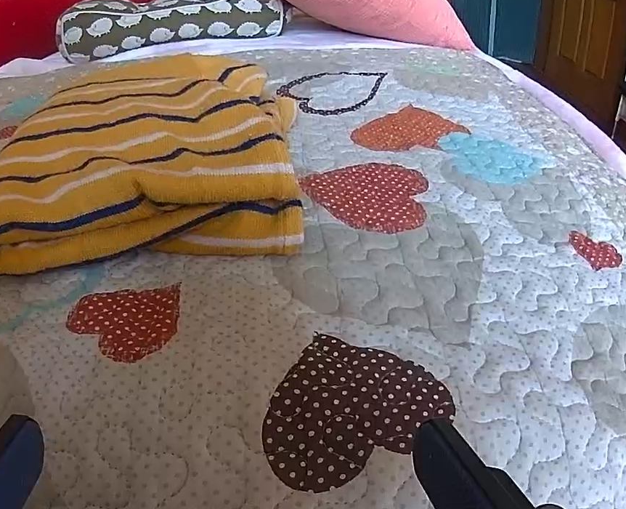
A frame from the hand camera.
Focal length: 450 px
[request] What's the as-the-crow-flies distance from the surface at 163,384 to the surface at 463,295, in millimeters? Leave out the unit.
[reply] 157
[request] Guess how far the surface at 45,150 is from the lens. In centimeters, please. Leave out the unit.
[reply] 23.6
